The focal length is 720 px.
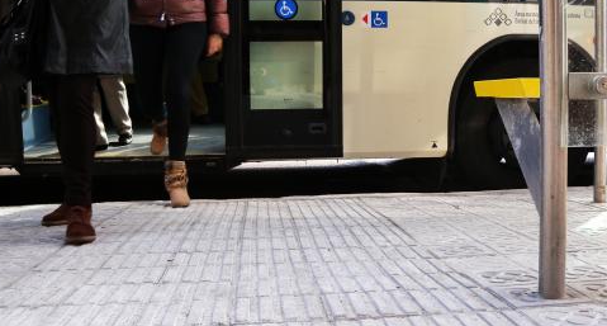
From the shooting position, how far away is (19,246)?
3282 mm

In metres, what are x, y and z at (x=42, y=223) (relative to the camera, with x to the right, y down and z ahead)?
(-1.34, 0.31, 3.77)

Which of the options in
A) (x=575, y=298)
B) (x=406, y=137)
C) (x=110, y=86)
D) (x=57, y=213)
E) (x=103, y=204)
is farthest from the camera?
(x=110, y=86)

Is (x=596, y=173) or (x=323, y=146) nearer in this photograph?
(x=596, y=173)

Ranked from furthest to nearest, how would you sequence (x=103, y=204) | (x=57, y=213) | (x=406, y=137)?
(x=406, y=137), (x=103, y=204), (x=57, y=213)

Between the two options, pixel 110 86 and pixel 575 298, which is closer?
pixel 575 298

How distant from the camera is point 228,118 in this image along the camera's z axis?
520cm

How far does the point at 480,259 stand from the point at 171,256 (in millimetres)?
1268

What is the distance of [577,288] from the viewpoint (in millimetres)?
2380

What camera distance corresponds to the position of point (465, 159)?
547 centimetres

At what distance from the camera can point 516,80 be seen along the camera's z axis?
2.23 metres

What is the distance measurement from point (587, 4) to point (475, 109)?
3047 mm

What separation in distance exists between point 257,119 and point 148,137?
178 cm

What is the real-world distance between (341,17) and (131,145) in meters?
2.09

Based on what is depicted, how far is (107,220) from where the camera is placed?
3961mm

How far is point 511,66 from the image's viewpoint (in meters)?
5.46

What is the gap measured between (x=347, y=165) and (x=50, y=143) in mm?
3009

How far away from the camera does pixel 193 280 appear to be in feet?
8.63

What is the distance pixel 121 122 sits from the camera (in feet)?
20.2

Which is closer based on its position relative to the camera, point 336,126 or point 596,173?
point 596,173

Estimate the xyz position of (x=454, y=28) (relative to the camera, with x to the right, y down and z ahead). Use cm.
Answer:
(111, -99, 529)

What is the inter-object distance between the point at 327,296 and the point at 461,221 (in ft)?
4.81

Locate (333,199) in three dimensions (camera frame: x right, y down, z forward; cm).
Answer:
(19, 23, 456)
